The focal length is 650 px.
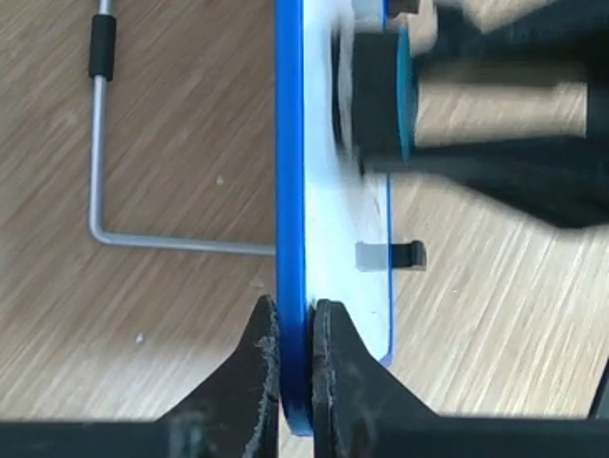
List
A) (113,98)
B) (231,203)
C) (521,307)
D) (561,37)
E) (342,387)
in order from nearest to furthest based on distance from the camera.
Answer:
(342,387) < (561,37) < (113,98) < (231,203) < (521,307)

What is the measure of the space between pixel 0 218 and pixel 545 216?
203mm

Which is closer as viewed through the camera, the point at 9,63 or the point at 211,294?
the point at 9,63

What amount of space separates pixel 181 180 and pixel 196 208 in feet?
0.05

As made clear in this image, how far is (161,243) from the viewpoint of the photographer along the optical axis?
0.946 feet

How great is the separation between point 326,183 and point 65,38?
174 mm

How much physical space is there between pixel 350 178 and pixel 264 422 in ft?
0.39

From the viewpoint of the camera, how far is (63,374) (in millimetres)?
261

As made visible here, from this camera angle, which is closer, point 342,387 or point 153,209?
point 342,387

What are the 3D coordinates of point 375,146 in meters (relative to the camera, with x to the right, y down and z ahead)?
(0.020, -0.023, 0.182)

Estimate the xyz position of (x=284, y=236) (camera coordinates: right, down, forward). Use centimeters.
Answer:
(-0.4, 0.2, 13.5)

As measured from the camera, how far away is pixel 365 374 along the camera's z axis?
0.10m

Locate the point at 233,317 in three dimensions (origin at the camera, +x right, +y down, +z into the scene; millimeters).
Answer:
(-33, 42, 306)

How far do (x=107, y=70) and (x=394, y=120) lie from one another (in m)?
0.15

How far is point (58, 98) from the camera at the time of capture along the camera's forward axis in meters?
0.27

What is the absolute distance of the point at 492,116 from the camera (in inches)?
16.75

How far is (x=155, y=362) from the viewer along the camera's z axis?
283 millimetres

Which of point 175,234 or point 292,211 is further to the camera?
point 175,234

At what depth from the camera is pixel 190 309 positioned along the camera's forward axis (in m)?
0.29

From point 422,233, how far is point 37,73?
0.721 feet

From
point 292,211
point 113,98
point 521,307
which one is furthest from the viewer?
point 521,307

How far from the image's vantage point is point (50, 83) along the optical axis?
0.27 m

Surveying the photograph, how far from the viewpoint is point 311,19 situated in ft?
0.49
